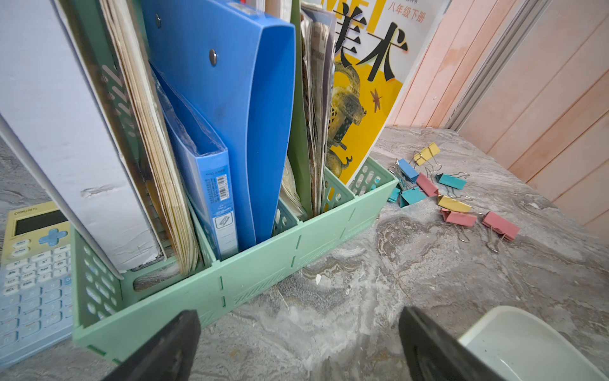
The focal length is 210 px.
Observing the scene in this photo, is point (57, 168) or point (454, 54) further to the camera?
point (454, 54)

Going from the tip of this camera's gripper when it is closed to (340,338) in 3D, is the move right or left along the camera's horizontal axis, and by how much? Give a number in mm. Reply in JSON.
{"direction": "right", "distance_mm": 43}

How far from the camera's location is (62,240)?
0.222 metres

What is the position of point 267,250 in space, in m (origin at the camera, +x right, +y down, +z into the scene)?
(-0.028, 0.045, 0.185)

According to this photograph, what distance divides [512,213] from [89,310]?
2.117ft

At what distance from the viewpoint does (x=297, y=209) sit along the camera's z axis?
0.304 m

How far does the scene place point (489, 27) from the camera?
55.4 cm

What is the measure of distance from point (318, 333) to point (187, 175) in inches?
7.47

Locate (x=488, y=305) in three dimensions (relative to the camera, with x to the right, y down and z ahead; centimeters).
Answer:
(25.0, 13.6, 28.0)

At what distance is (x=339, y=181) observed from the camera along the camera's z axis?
25.2 centimetres

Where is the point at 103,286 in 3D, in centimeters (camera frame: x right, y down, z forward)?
(-16.0, 7.0, 17.4)

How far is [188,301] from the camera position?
0.160 metres

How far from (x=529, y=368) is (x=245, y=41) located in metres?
0.364

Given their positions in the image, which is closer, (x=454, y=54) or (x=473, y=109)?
(x=454, y=54)

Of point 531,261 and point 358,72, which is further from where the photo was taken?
point 531,261

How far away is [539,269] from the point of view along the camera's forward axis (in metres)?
0.343

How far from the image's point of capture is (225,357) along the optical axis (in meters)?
0.192

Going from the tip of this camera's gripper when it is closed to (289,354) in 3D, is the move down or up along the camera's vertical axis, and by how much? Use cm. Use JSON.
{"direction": "down", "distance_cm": 9.2}

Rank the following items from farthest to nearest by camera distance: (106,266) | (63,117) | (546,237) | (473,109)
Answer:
(473,109)
(546,237)
(106,266)
(63,117)

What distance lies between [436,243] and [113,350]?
39.5cm

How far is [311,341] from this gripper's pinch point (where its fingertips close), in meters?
0.148

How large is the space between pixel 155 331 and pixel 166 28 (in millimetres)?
205

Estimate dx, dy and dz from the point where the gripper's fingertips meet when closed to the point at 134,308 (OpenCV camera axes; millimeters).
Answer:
(-102, 15, 36)

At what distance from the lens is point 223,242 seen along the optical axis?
0.183 m

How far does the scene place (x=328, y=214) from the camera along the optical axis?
215mm

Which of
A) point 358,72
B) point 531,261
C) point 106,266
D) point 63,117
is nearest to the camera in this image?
point 63,117

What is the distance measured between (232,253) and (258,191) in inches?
2.52
